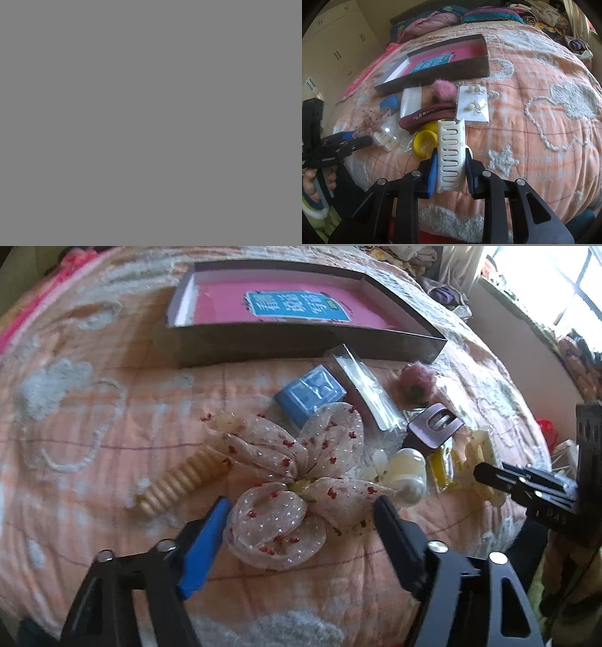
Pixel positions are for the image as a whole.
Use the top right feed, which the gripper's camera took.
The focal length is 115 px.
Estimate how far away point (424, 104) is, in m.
0.198
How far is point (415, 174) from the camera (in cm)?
7.6
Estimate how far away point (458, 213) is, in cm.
9.8
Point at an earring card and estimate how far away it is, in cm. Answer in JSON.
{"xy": [473, 103], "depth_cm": 14.6}
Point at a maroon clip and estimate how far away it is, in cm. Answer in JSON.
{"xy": [429, 114], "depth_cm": 15.4}
